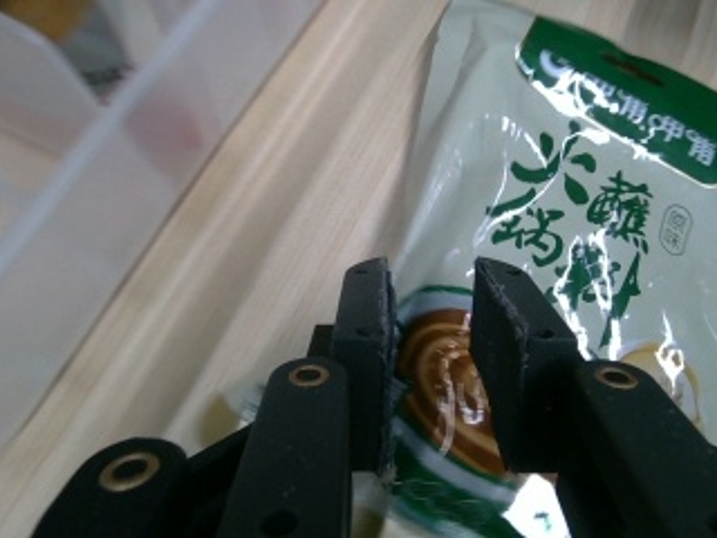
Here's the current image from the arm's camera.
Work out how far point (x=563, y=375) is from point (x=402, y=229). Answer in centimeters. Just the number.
6.6

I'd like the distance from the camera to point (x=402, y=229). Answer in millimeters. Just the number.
128

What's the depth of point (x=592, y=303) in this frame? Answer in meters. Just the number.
0.123

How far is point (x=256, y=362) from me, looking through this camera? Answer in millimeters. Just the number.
126

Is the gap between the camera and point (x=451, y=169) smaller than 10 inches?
Yes.

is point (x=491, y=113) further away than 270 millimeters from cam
No.

